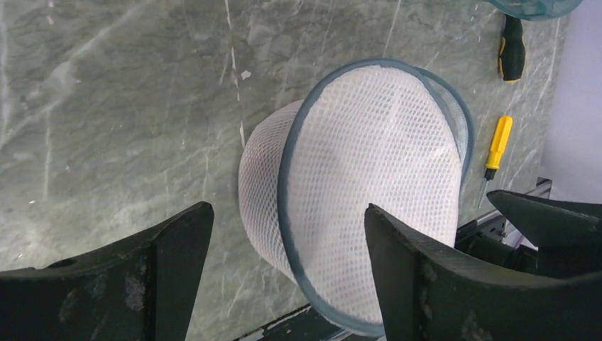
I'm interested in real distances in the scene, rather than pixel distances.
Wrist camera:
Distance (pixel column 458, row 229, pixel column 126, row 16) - 50 cm
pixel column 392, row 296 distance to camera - 10 cm
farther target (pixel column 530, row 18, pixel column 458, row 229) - Pixel column 458, row 229
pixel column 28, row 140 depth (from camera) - 19 cm
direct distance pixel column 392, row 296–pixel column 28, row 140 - 23 cm
